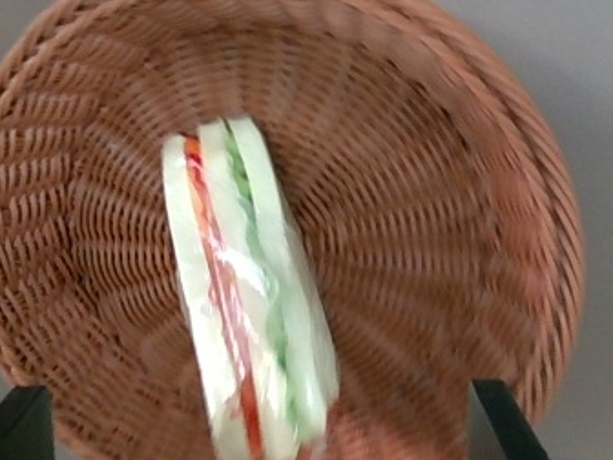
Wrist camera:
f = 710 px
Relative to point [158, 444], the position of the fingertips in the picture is higher.
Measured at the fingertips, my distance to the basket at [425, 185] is 8 inches.
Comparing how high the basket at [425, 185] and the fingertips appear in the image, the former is higher.
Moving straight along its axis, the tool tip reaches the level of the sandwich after 4 inches.
